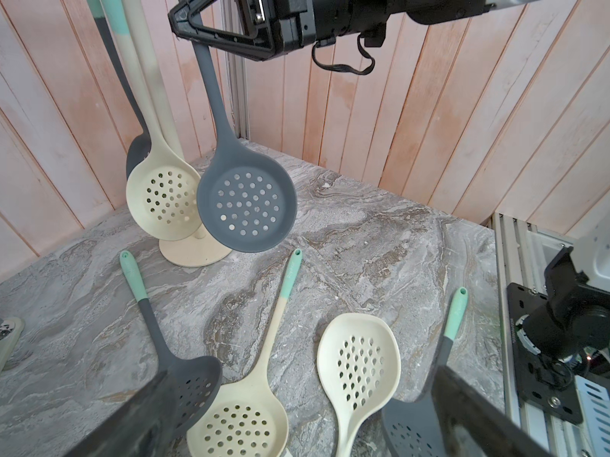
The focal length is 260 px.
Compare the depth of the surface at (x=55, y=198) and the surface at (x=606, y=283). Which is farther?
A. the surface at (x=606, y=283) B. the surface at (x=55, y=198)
B

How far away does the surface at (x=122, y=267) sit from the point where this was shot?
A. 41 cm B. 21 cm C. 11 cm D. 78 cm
A

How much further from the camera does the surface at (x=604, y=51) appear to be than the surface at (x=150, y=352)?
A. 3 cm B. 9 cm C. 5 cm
B

